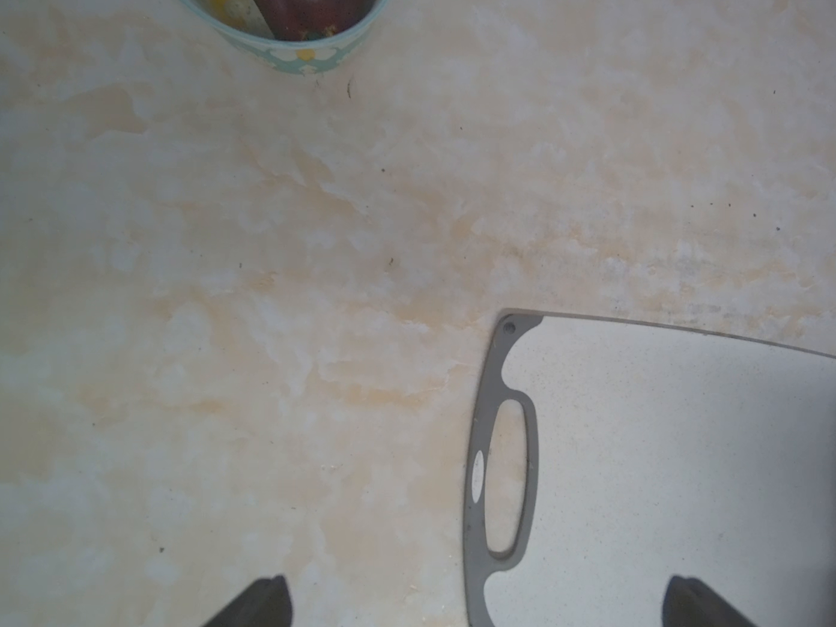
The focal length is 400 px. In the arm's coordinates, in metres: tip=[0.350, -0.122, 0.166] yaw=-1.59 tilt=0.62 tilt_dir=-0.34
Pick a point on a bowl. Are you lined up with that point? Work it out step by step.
Bowl: at (311, 54)
Where the gripper would land if it went straight down: (405, 474)
Error right in the image ≈ -0.055 m
Error up in the image ≈ 0.206 m
Image right, in the arm's axes = (cos(yaw), sin(yaw)) = (cos(-1.59), sin(-1.59)) = (-0.019, -1.000)
Image up, in the arm's axes = (-sin(yaw), cos(yaw)) = (1.000, -0.019)
Move = error right · image right + error up · image up = -0.055 · (-0.019, -1.000) + 0.206 · (1.000, -0.019) = (0.207, 0.051) m
Target = tip + move = (0.350, -0.122) + (0.207, 0.051) = (0.557, -0.071) m
Length of the move = √(0.207² + 0.051²) = 0.213 m
Lined up (within 0.02 m)? 0.213 ≥ 0.02, so no
